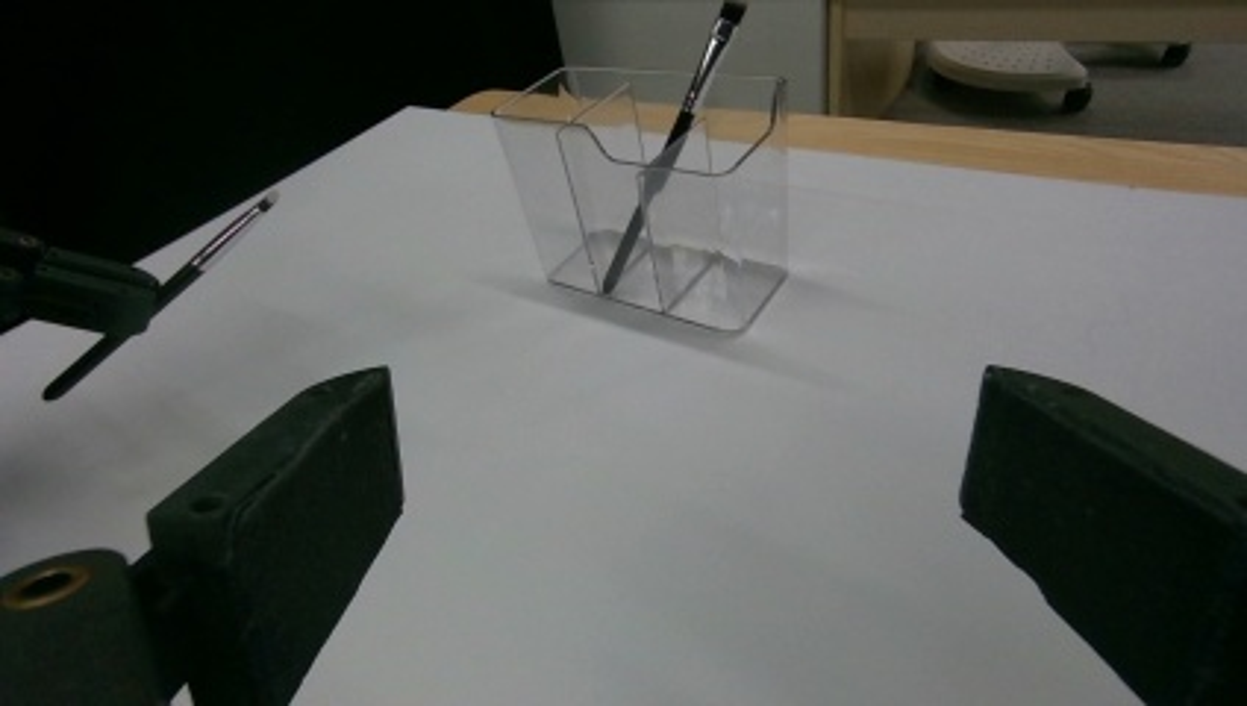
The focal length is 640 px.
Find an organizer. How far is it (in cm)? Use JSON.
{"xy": [598, 172], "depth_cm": 28.5}
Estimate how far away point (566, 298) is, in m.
0.35
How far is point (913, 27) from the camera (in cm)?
128.3
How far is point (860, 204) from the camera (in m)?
0.37
